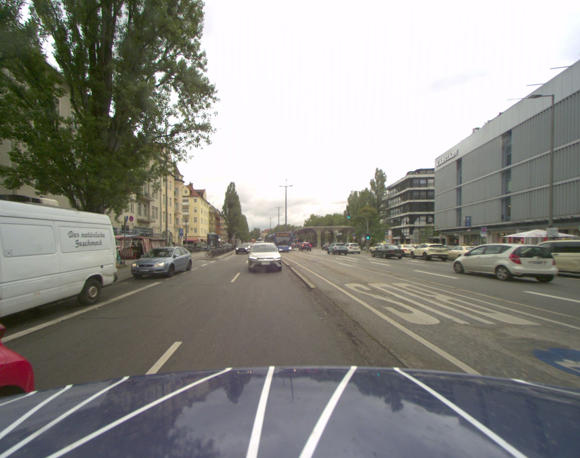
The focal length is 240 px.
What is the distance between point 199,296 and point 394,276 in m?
9.64

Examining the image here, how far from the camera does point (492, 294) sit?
848 cm

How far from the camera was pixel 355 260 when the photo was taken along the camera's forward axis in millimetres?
22491

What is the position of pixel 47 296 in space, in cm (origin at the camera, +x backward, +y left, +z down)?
(-473, 521, 145)

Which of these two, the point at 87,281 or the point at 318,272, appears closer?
the point at 87,281

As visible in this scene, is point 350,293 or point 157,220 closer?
point 350,293

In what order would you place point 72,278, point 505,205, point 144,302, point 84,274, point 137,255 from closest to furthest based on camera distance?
point 72,278
point 84,274
point 144,302
point 137,255
point 505,205

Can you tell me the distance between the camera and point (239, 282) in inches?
393

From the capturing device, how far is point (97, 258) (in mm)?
6321

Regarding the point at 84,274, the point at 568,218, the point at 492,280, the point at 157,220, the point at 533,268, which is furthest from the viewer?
the point at 157,220

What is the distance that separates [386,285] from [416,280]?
3.14 metres

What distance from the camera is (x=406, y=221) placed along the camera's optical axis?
79.1 m

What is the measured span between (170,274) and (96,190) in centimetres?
601

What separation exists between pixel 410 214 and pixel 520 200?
39.8 m

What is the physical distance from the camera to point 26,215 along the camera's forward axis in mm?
4547

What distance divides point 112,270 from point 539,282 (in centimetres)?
1468

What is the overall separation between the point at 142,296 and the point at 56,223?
11.3 ft

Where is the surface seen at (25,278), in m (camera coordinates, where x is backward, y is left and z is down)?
(-4.28, 5.15, 0.96)

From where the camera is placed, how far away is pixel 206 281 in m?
10.4

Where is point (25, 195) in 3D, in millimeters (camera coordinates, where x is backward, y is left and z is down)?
(-19178, 22572, -2838)

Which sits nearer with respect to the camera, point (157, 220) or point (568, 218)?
point (568, 218)

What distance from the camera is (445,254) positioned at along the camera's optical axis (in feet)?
74.7

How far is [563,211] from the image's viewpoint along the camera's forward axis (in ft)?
97.4
